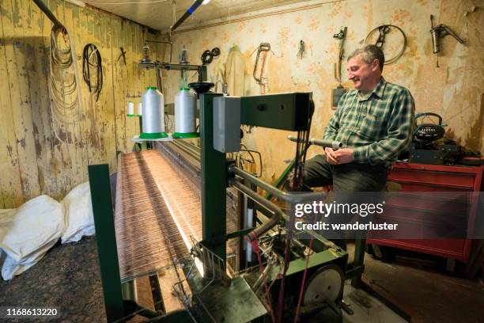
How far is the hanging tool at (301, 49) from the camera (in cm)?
303.9
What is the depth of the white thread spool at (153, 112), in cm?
89.4
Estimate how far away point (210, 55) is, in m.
3.805
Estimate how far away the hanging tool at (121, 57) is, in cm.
364.1
